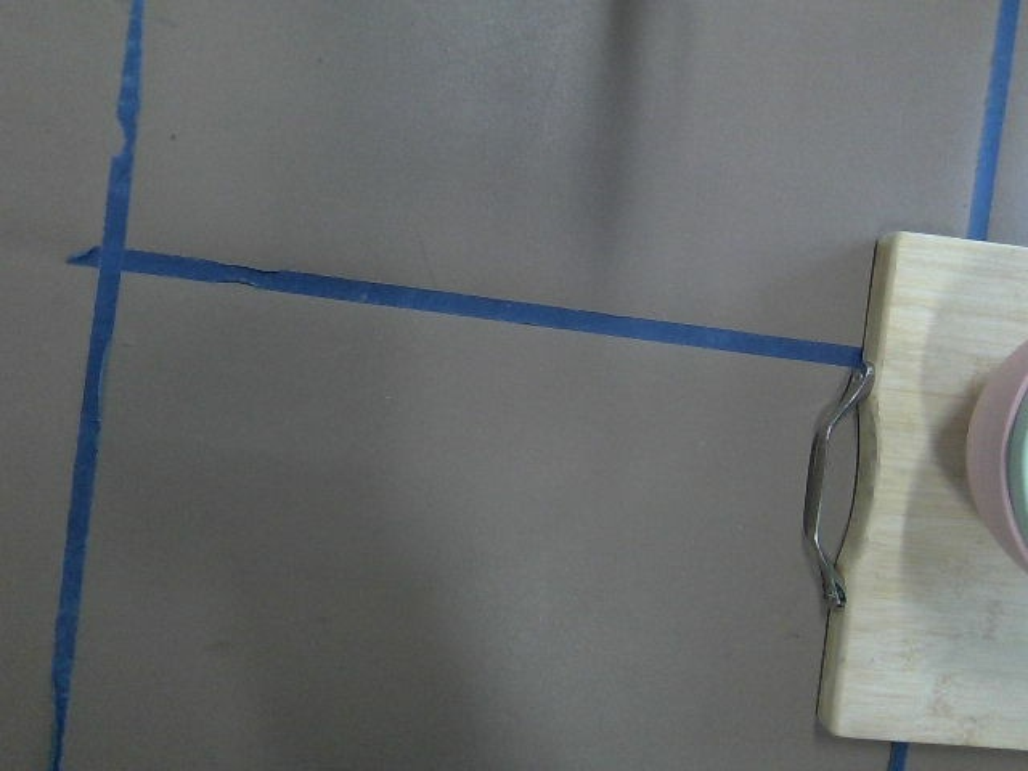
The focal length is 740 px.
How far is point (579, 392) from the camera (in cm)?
35.0
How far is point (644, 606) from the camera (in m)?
0.355
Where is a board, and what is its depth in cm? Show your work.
Location: (926, 646)
Edge pixels: (921, 740), (954, 240)
Size in the image = √((954 − 921)² + (740 − 240)²) = 501 px
Real size ≈ 23.6 cm
Depth = focal length × real size ÷ size in the image = 740 × 23.6 ÷ 501 = 34.9 cm
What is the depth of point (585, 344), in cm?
34.9
